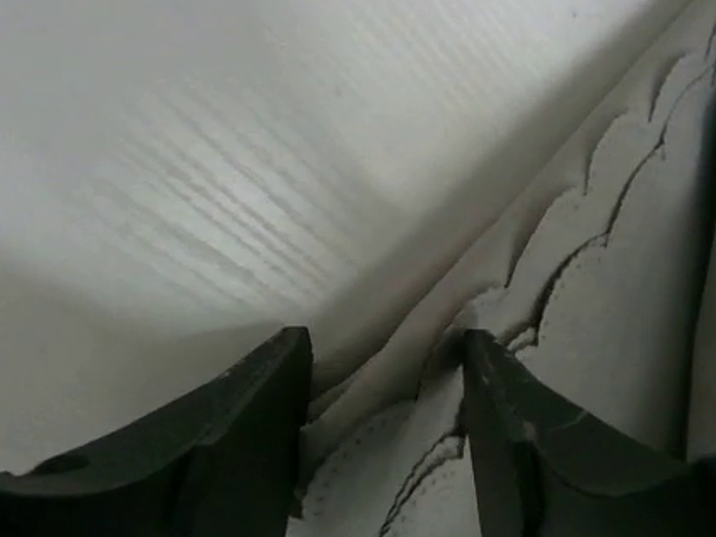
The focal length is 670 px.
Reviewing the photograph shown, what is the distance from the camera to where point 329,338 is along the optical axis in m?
0.156

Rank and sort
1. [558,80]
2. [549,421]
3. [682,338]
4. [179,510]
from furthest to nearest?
[682,338] → [558,80] → [549,421] → [179,510]

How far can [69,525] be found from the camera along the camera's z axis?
46 millimetres

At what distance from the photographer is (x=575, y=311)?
17.7 cm

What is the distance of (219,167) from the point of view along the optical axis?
0.142 meters

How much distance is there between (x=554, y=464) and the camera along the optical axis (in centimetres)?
7.3

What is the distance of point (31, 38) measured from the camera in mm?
125

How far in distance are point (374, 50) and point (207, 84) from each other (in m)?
0.041

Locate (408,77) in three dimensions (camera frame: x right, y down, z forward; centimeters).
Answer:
(1.2, -4.6, 16.1)

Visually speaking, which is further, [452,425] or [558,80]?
[558,80]

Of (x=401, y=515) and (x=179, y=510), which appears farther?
(x=401, y=515)

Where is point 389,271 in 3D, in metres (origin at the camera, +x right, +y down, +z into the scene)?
(0.008, 0.001, 0.163)

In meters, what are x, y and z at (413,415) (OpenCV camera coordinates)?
(0.013, 0.034, 0.153)

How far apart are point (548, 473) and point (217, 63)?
4.21 inches

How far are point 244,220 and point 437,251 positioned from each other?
0.050 m

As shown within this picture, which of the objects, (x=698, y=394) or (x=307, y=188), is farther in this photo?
(x=698, y=394)

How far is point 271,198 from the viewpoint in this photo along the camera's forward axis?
0.148 meters

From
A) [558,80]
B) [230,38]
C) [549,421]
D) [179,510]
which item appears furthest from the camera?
[558,80]

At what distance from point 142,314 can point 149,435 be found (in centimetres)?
5.2

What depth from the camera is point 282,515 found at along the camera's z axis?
116mm

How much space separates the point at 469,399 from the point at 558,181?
77mm

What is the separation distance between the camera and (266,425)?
106mm

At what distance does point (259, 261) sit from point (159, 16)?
0.053 metres
